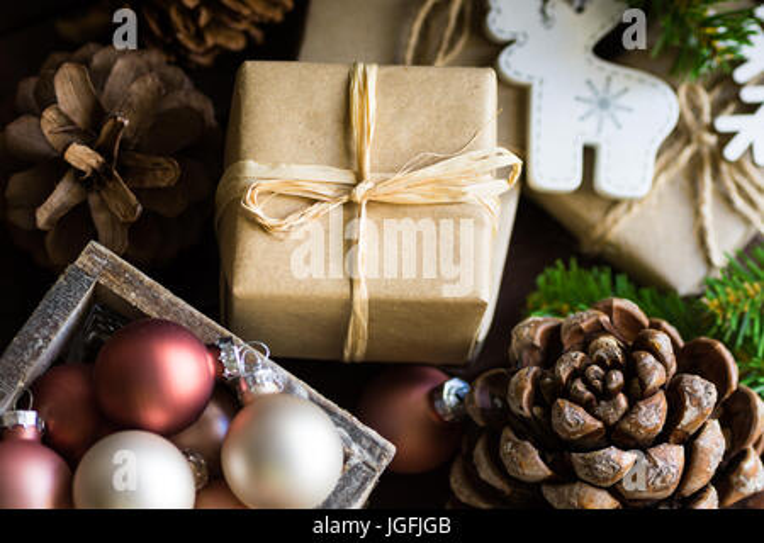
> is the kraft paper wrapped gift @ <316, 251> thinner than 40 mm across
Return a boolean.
False
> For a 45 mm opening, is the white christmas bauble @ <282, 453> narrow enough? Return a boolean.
True
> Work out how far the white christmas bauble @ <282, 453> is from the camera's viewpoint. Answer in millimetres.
290 mm.
